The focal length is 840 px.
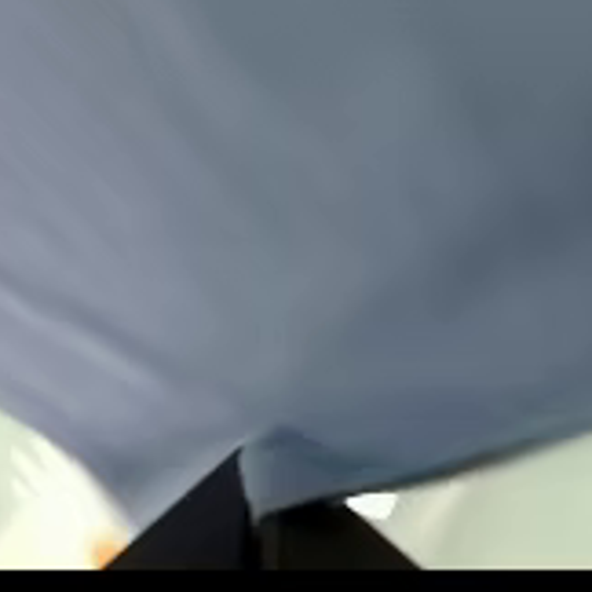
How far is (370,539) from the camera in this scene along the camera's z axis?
14.2 centimetres

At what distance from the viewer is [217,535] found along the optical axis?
0.14 meters

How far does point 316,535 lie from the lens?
0.14 m

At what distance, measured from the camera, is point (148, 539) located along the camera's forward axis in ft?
0.46
